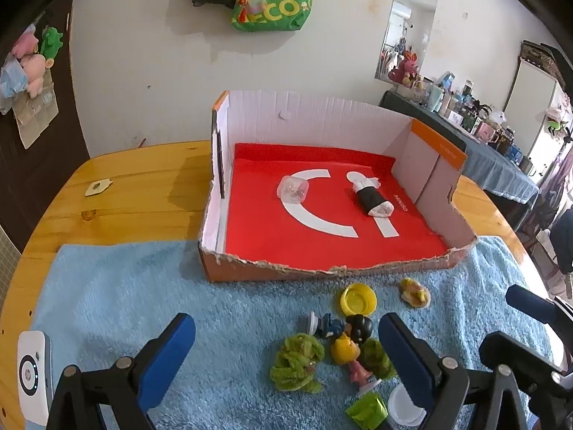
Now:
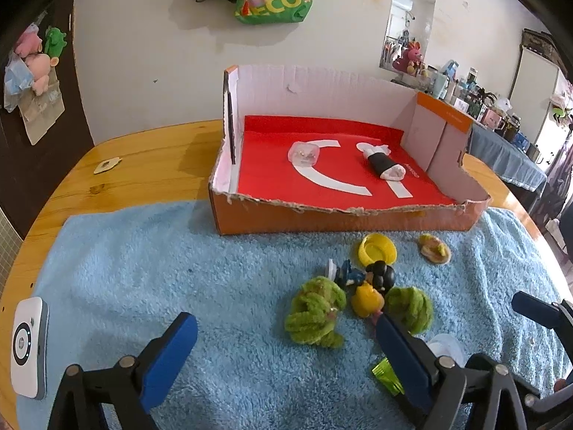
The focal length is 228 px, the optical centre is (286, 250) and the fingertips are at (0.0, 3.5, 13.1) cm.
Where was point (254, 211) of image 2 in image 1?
[241, 269]
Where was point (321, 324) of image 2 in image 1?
[300, 378]
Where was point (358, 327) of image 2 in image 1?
[335, 372]
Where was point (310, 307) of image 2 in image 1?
[291, 364]
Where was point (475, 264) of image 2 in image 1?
[454, 305]
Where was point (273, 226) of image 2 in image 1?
[260, 277]
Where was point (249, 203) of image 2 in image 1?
[236, 264]
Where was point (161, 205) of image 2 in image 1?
[153, 244]
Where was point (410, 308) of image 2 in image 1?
[383, 360]
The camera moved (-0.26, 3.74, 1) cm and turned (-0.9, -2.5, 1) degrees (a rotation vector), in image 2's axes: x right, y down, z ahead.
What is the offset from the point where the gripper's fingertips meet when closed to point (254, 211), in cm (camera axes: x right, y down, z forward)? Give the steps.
In image 1: (241, 269)
Lens distortion: small
With the camera's turn undone = (241, 269) rotated by (0.9, 2.5, -1) degrees = (252, 266)
Disparity in y = 266 - 211 = 55 px
Pixels from centre = 266 - 250 = 16 px
Depth = (focal length × move down - pixels from centre × move ahead) / disparity = (228 × 3.74 - 16 × 1) / 55 = (852.72 - 16) / 55 = 836.72 / 55 = 15.2 cm
Right of the camera = (x - centre x) × depth / focal length = (254 - 286) × 15.2 / 228 = -2.1 cm
Down from the camera = (y - centre y) × depth / focal length = (211 - 250) × 15.2 / 228 = -2.6 cm
Offset = (right, down, depth) - fingertips = (-2.1, -2.6, 15.2) - (0.0, 3.5, 13.1) = (-2.1, -6.1, 2.1) cm
If I closed now, would that point be between the fingertips? no
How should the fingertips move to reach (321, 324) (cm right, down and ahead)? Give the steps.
In image 1: (300, 378)
Lens distortion: too large to triangulate
Depth ≈ 11.5 cm
Right of the camera ≈ 1.8 cm
Down from the camera ≈ 3.9 cm
Offset = (right, down, depth) - fingertips = (1.8, 3.9, 11.5) - (0.0, 3.5, 13.1) = (1.8, 0.4, -1.6) cm
If I closed now, would that point be between the fingertips? yes
